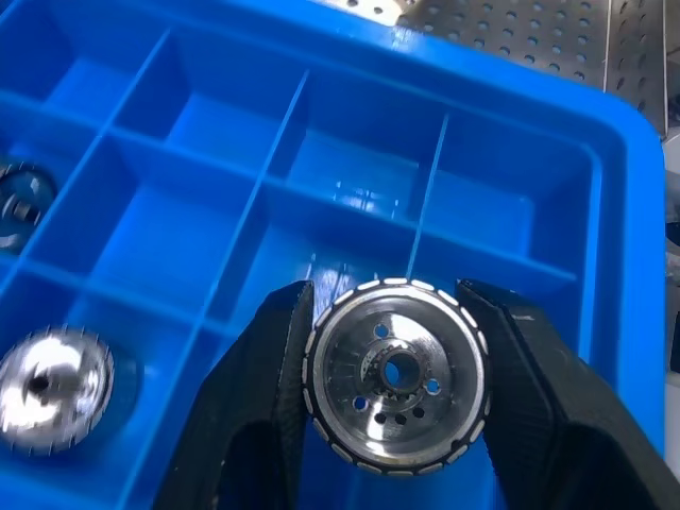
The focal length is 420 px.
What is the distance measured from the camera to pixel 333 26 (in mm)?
141

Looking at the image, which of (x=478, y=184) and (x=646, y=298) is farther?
(x=478, y=184)

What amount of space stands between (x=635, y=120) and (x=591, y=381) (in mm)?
118

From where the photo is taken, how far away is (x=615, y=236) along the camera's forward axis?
5.16 inches

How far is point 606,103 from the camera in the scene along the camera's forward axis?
142 millimetres

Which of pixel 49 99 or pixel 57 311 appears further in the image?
pixel 49 99

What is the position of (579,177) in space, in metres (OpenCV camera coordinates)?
(0.088, -0.029, 0.153)

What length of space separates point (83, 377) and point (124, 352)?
0.02 metres

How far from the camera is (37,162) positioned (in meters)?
0.16

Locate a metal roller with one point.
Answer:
(395,374)

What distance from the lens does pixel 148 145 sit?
0.14m

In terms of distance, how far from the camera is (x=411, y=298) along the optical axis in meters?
0.09

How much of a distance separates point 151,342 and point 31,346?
0.03 meters

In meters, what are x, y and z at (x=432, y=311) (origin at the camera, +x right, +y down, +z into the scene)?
(0.018, 0.011, 0.085)

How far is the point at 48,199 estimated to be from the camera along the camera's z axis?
5.82 inches

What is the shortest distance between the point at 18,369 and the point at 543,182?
19.2 cm

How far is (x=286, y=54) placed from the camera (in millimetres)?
149

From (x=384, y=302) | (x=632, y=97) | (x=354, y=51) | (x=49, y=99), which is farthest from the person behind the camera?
(x=632, y=97)
